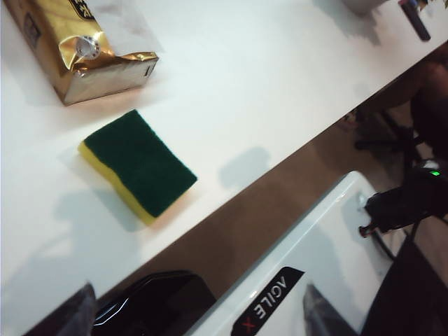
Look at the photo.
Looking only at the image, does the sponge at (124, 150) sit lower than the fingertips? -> no
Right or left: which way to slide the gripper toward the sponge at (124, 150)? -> left
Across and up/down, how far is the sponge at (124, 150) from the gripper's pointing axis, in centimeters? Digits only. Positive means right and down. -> [-9.8, 5.8]
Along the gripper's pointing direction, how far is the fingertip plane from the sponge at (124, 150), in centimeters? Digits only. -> 22.1
